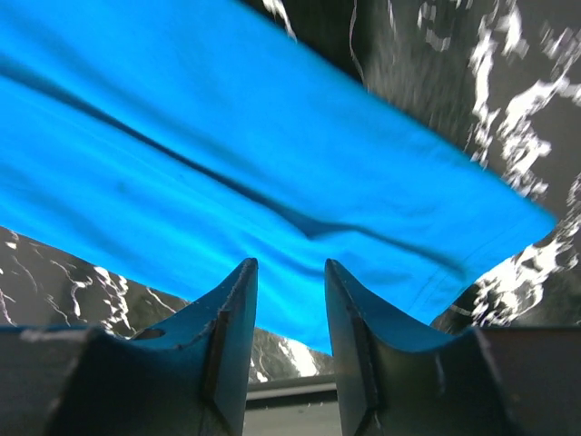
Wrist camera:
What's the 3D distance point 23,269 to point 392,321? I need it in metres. Estimated: 0.320 meters.
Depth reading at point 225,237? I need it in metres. Maybe 0.250 meters.
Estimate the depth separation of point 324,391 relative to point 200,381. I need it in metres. 0.284 meters more distance.
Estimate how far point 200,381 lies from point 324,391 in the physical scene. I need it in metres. About 0.319 meters.
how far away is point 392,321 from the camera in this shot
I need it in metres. The camera is 0.084 meters from point 392,321.
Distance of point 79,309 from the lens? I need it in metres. I'd estimate 0.308 meters.
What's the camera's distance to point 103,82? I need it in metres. It's 0.200 meters away.
